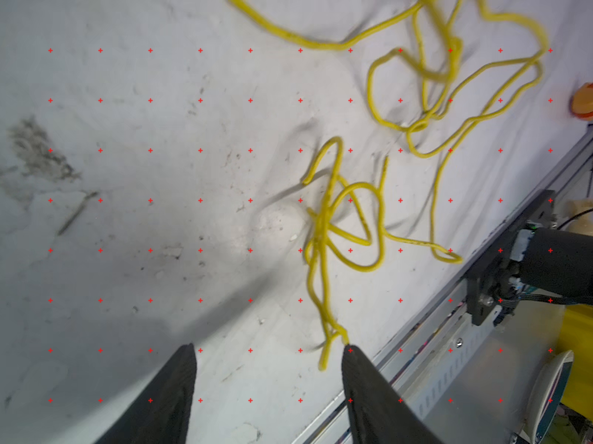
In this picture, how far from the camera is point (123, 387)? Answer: Looking through the camera, point (123, 387) is about 0.092 metres away.
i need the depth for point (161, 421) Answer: The camera sees point (161, 421) at a depth of 0.060 metres.
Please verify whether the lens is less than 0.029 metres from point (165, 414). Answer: No
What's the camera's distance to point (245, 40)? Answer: From the viewpoint of this photo, point (245, 40) is 0.094 metres away.
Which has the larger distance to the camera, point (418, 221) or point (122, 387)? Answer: Measured from the camera, the farther of point (418, 221) and point (122, 387) is point (418, 221).
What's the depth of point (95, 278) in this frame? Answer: From the lens, point (95, 278) is about 0.080 metres away.
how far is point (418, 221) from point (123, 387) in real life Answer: Straight-line distance, point (123, 387) to point (418, 221): 0.194 metres.
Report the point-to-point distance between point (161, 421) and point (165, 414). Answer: Taking depth into account, point (161, 421) and point (165, 414) are 0.002 metres apart.
